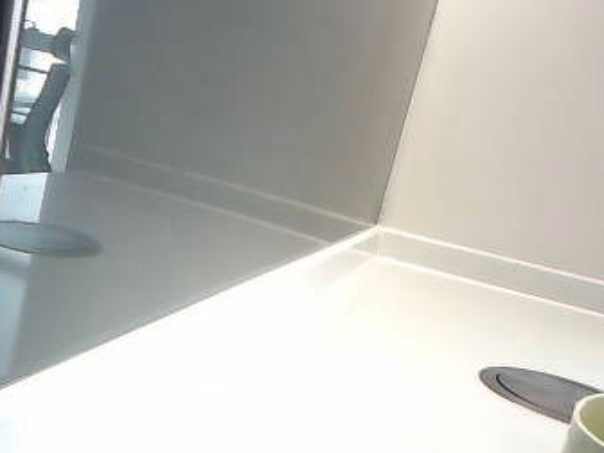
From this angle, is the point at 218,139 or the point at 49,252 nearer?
the point at 49,252

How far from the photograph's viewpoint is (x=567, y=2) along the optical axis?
4.228ft

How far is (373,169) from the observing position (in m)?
1.22

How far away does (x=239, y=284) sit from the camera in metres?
0.77

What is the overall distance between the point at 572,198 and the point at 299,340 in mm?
675

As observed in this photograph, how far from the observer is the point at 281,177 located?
0.81 m

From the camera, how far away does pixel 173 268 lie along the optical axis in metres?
0.61

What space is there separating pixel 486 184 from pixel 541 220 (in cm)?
10.1

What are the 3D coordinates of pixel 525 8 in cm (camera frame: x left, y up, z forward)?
(-33.2, 32.5, 130.5)

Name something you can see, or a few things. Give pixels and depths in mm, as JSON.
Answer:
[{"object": "round dark disc", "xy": [541, 389], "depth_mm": 814}]

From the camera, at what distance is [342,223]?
1.11 metres

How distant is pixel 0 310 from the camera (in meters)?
0.40

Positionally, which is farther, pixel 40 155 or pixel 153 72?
pixel 153 72

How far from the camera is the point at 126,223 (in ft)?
1.70

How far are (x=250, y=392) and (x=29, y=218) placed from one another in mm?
267

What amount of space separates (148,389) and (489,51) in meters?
0.94

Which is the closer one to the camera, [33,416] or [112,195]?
[33,416]

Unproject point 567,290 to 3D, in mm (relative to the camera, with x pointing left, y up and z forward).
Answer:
(-407, -101, 1312)
